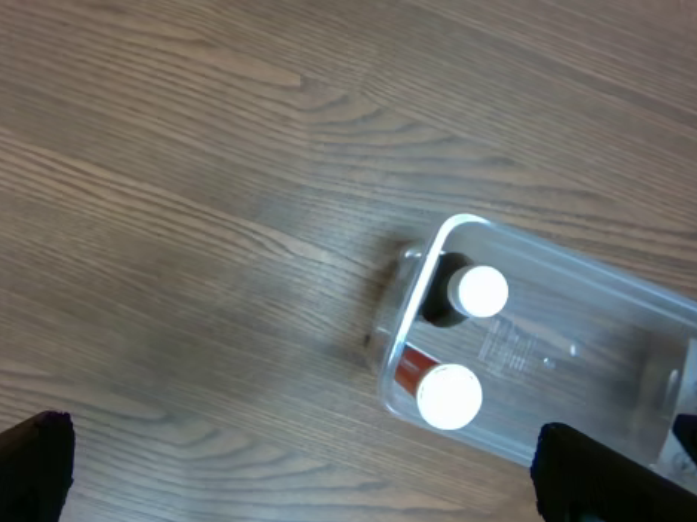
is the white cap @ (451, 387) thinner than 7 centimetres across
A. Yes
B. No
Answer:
A
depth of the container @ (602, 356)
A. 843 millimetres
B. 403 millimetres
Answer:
B
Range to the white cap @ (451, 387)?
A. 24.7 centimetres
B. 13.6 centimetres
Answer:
A
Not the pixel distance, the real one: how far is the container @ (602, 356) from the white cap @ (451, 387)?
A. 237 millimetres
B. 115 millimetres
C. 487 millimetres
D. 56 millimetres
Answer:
A
